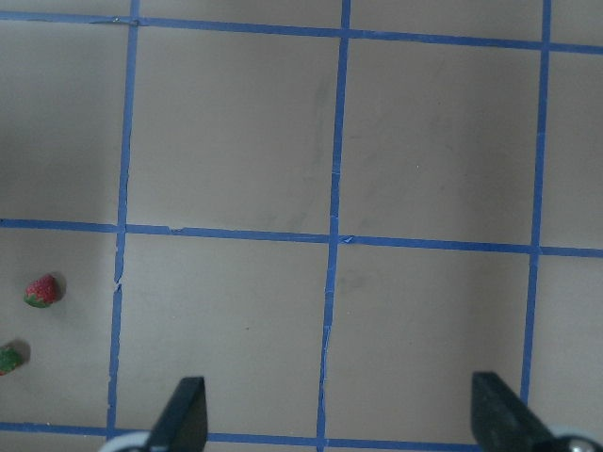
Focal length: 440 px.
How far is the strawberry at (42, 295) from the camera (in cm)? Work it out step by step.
Actual size ≈ 3.1 cm
Edges: (34, 281), (49, 305)
Size in the image = √((49 − 34)² + (305 − 281)²) = 28 px
Depth = focal length × actual size ÷ size in the image = 440 × 3.1 ÷ 28 = 48.7 cm
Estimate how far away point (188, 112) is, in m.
0.502
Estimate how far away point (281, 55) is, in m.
0.503
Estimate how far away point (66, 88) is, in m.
0.498
